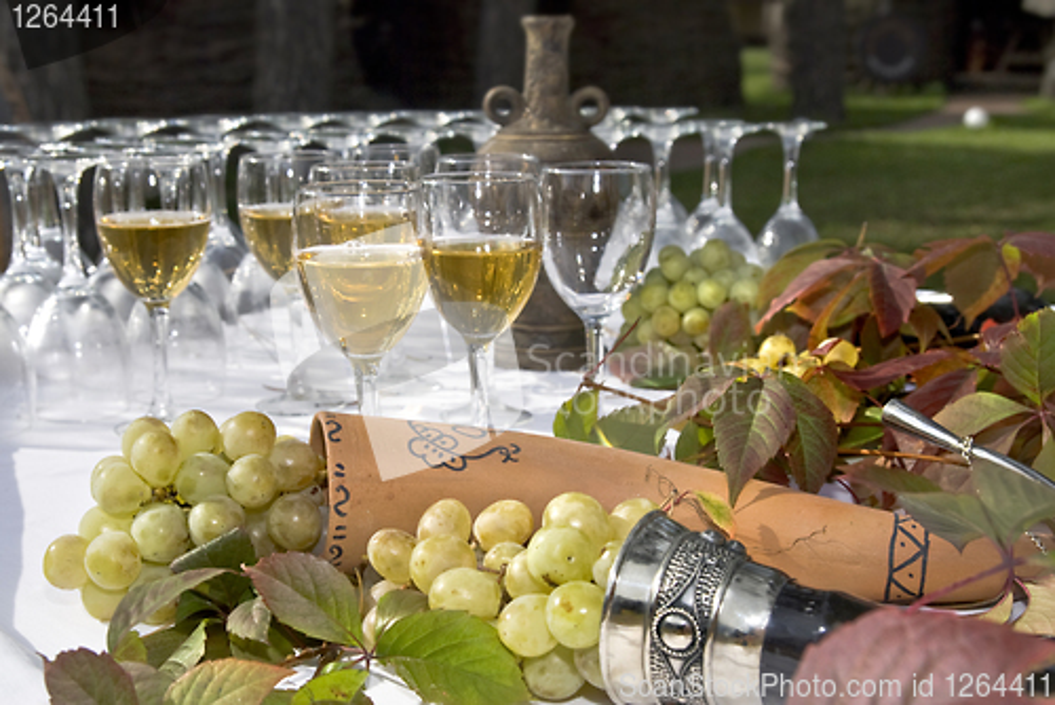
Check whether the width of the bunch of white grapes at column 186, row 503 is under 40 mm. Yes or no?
No

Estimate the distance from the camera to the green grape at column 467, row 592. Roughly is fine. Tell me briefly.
Maybe 622 mm.

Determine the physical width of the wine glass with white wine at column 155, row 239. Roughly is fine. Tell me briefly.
62 mm wide.

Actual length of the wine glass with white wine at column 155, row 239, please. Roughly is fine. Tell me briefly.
Looks like 155 mm.

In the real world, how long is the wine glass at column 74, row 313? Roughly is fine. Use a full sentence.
I make the wine glass at column 74, row 313 about 170 mm.

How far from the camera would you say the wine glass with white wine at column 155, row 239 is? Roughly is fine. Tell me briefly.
Somewhere near 915 mm.

